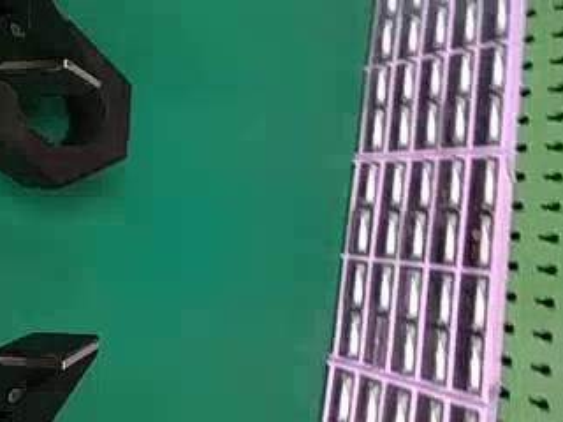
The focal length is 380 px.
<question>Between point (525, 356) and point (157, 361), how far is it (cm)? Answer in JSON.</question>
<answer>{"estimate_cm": 55.2}</answer>
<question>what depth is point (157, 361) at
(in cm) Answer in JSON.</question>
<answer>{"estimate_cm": 33.2}</answer>
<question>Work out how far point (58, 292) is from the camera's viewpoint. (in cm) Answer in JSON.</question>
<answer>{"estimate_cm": 26.3}</answer>
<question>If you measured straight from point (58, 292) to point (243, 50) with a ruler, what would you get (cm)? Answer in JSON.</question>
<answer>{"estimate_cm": 30.2}</answer>
